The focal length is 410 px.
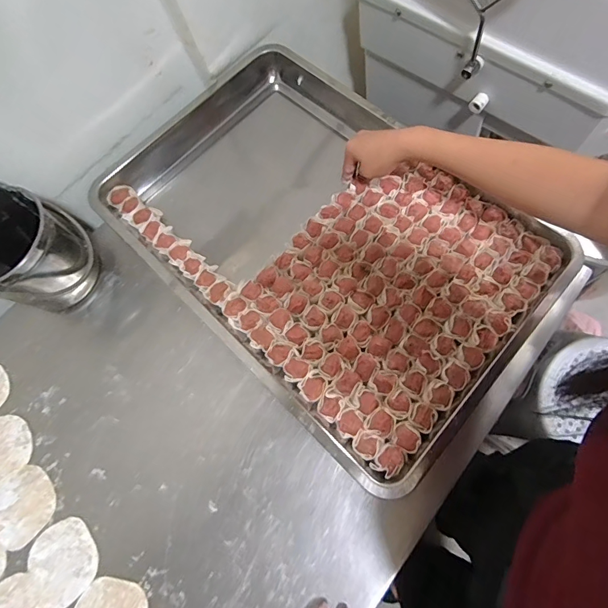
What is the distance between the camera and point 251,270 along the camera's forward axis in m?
1.133

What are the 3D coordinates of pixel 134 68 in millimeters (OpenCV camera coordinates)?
(-236, -335, 567)

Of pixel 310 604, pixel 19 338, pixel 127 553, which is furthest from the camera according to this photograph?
pixel 19 338

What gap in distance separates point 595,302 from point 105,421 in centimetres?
133.7

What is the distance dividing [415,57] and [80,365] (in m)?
0.705

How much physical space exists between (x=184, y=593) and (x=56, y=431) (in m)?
0.245

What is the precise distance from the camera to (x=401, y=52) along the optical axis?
0.663 metres

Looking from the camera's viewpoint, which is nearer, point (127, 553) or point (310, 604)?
point (310, 604)

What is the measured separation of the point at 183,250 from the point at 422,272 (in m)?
0.327

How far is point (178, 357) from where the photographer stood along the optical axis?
56.6 cm

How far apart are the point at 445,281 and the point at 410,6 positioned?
443 millimetres

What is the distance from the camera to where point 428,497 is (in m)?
0.491

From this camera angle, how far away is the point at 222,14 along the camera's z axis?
57.3 cm

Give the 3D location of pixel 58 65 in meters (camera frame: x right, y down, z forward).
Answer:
(-0.301, -0.299, 0.508)

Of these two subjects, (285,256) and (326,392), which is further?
(285,256)

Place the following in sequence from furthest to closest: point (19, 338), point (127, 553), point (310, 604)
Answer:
point (19, 338)
point (127, 553)
point (310, 604)

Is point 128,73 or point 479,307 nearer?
point 479,307

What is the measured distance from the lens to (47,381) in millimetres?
584

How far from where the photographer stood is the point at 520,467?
584mm

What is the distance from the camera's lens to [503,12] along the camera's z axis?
1.616 feet

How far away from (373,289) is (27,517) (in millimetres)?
487

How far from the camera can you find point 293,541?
1.610 ft

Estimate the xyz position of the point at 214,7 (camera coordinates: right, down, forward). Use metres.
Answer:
(-0.127, -0.430, 0.559)
